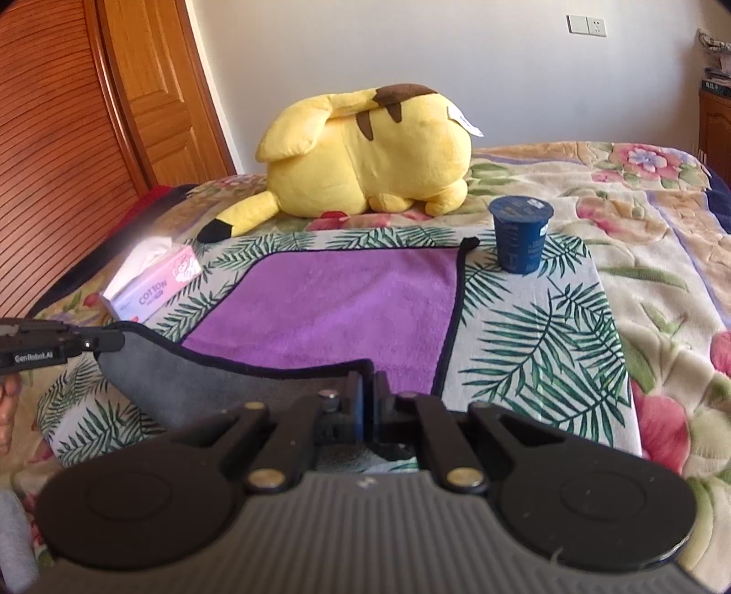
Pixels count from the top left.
From where the picture was taken, the surface at 286,71 is about 130.3 cm away.
Between the surface at 212,401 and the surface at 654,282, the one that comes first in depth is the surface at 212,401.
Comparing the surface at 456,81 with the surface at 496,565, the object at greater depth is the surface at 456,81.
In camera coordinates, the surface at 404,379 has a depth of 23.8 cm.
